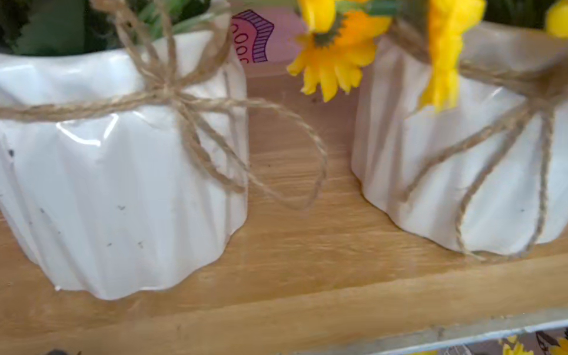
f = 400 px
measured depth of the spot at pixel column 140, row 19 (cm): 9
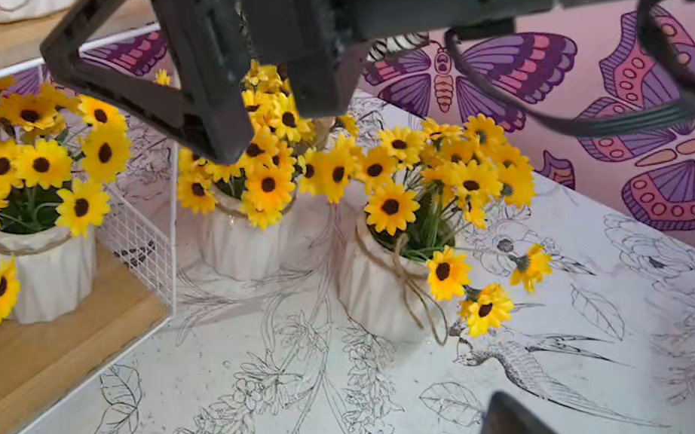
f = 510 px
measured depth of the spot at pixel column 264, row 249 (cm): 45
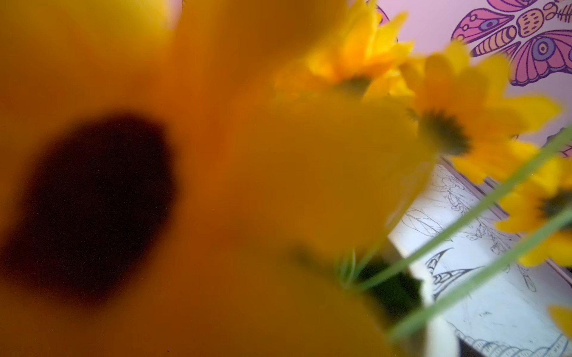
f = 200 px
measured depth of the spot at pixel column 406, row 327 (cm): 7
